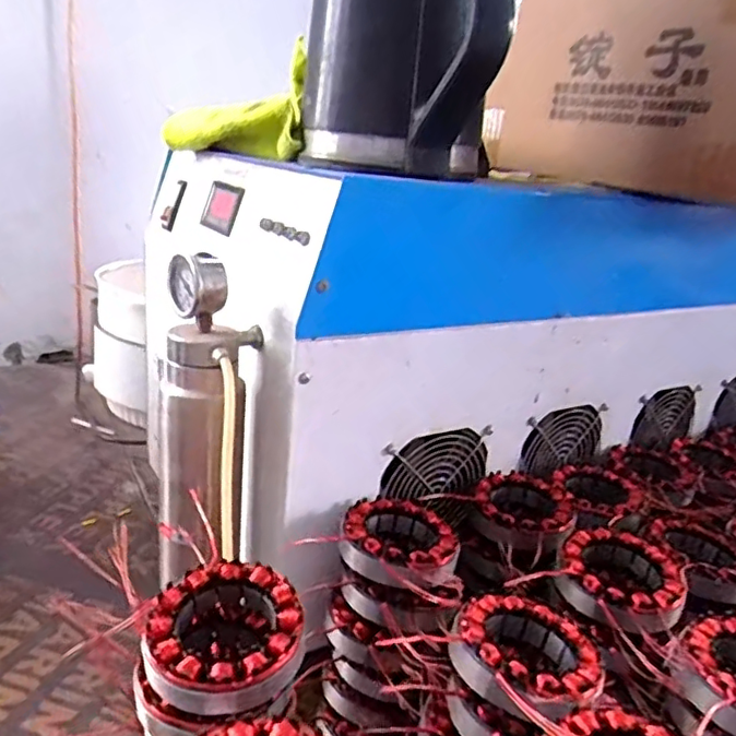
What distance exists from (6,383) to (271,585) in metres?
0.89

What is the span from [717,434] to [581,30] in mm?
479

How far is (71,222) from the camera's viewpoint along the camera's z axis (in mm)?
1189

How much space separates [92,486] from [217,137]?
47.9 cm

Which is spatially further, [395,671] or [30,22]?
[30,22]

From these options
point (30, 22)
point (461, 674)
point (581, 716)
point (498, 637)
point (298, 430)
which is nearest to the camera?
point (581, 716)

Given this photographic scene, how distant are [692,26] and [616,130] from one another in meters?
0.10

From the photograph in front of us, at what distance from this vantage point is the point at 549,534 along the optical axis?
1.707ft

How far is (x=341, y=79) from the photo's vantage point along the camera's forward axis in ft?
1.65

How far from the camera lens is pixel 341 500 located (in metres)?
0.51

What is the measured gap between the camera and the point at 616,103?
1.997ft

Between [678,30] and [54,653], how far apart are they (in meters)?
0.76

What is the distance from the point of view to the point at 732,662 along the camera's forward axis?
429 mm

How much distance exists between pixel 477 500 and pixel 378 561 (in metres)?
0.14

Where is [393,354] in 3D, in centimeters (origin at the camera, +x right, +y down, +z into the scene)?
(2.0, -1.0, 49.9)

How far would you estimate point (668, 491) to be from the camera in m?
0.62

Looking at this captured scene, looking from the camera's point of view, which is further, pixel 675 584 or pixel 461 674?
pixel 675 584

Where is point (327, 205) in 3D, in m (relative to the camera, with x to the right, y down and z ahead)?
(-0.027, -0.108, 0.435)

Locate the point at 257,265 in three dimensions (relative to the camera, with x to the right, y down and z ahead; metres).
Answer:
(-0.085, -0.078, 0.498)

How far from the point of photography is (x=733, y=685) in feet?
1.19

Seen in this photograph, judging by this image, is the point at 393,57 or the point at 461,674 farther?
the point at 393,57

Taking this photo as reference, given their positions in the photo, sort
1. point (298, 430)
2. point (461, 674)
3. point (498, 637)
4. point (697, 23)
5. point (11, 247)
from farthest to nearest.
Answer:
1. point (11, 247)
2. point (697, 23)
3. point (298, 430)
4. point (498, 637)
5. point (461, 674)

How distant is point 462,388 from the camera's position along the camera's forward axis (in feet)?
1.82
